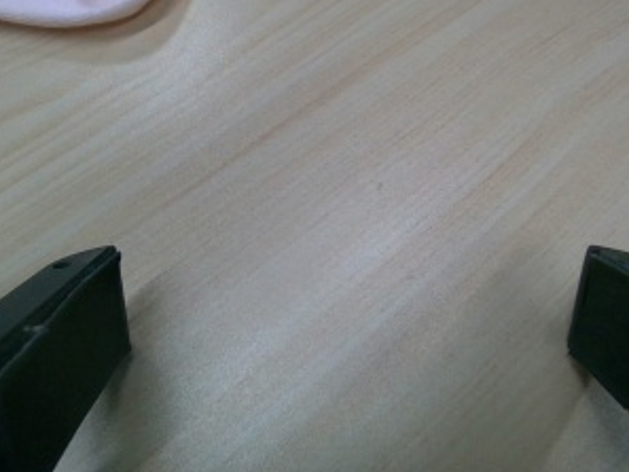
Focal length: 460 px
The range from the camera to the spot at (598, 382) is 9.4 centimetres.
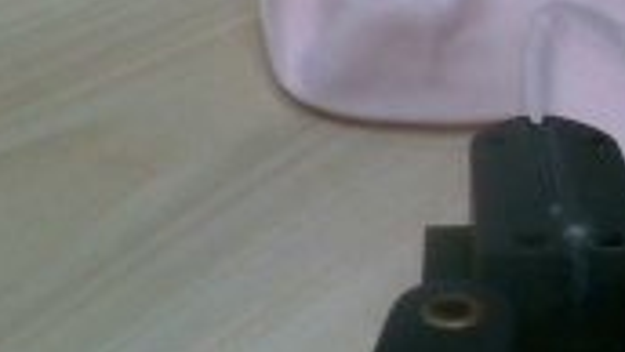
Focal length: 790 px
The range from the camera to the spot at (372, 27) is 21.0 centimetres.
